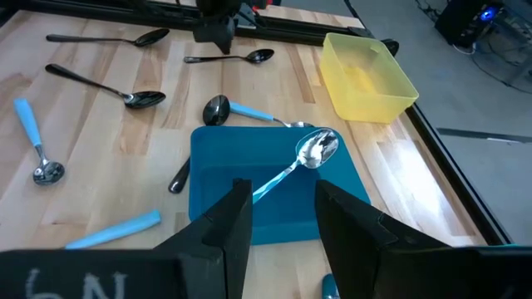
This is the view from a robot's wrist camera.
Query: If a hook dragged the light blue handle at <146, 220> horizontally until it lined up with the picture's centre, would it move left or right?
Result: Right
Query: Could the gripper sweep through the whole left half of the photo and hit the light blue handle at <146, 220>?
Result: Yes
